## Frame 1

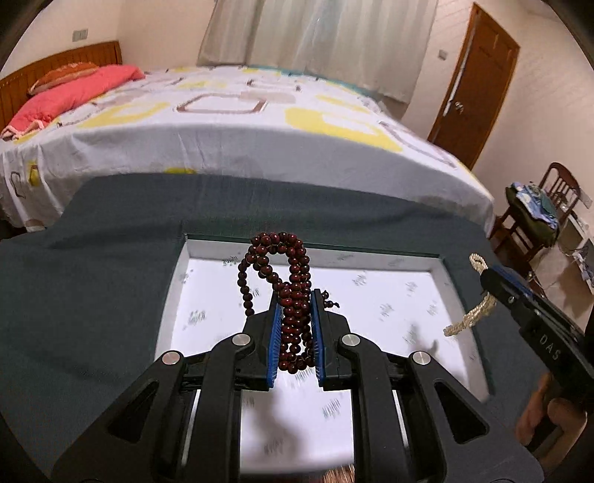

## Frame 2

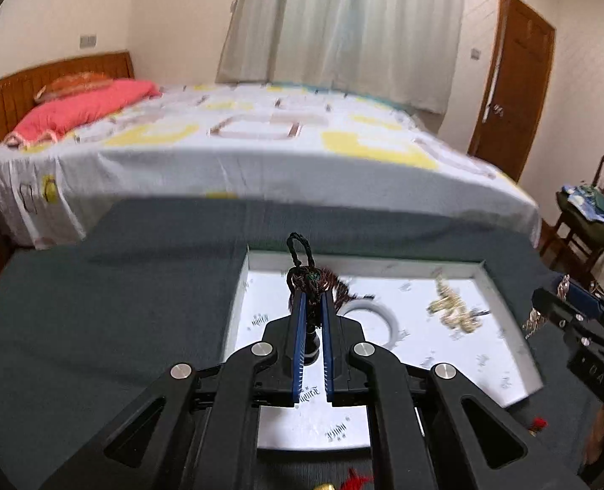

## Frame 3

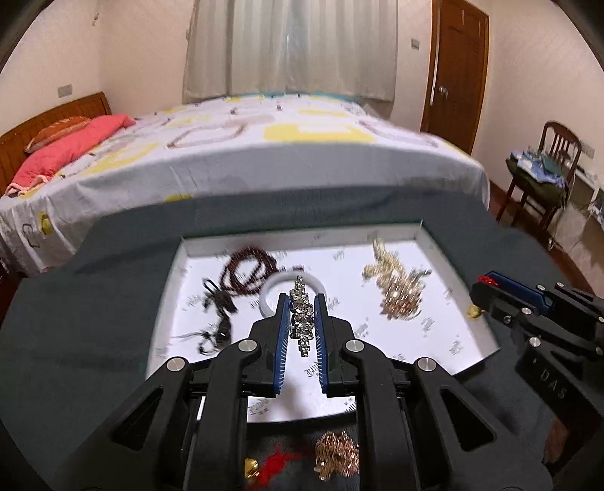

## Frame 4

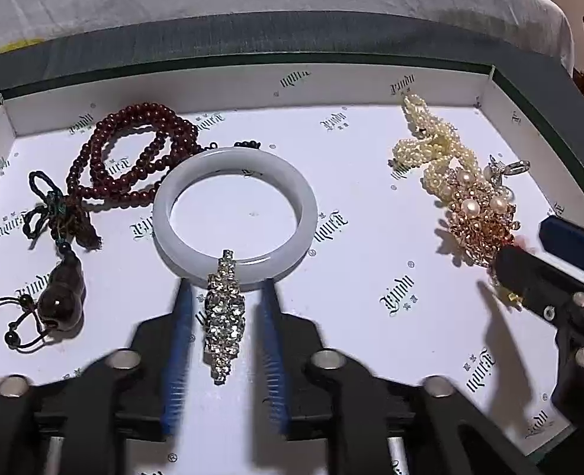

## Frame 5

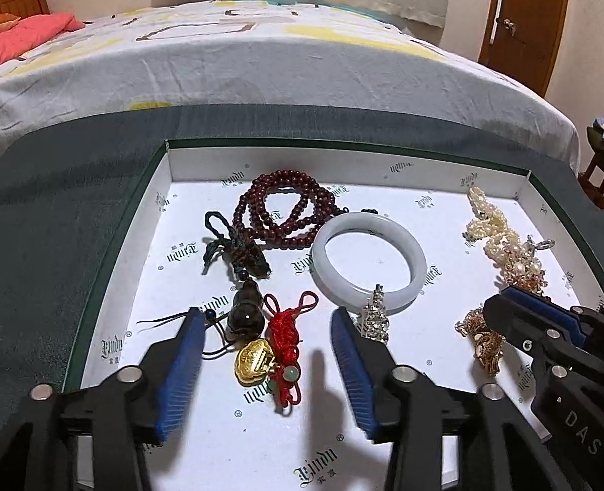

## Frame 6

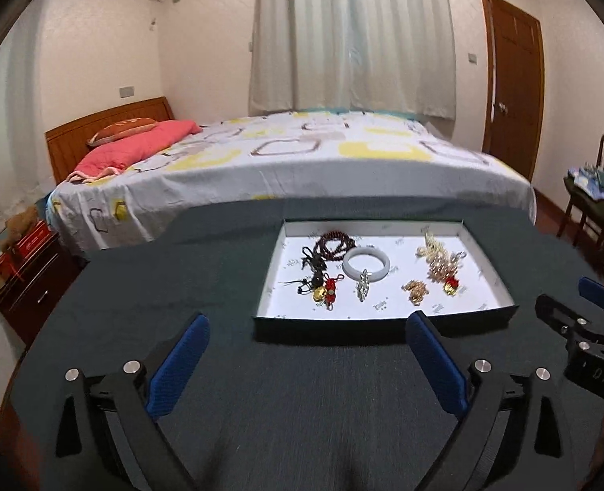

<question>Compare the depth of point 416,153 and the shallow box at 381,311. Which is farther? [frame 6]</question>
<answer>Point 416,153</answer>
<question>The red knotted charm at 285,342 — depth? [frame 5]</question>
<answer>Approx. 129 mm</answer>
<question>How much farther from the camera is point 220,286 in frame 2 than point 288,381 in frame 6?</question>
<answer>66 mm</answer>
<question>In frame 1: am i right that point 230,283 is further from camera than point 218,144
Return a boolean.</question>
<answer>False</answer>
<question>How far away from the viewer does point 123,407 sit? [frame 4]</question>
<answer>Approx. 64 mm</answer>
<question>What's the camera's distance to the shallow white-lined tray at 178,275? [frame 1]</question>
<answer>Approx. 200 mm</answer>
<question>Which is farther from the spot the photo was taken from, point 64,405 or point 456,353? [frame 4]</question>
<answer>Point 456,353</answer>
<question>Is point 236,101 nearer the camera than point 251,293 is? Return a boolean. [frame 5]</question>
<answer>False</answer>
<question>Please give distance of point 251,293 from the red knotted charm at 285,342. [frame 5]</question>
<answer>Approx. 29 mm</answer>
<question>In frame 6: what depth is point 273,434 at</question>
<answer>Approx. 174 mm</answer>
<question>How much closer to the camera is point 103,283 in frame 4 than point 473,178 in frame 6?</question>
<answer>399 mm</answer>
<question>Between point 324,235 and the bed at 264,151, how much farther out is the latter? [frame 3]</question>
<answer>Approx. 144 mm</answer>
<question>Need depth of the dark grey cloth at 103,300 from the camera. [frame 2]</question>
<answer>Approx. 235 mm</answer>
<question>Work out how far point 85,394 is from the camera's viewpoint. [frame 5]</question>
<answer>Approx. 66 mm</answer>
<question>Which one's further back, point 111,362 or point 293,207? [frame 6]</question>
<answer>Point 293,207</answer>
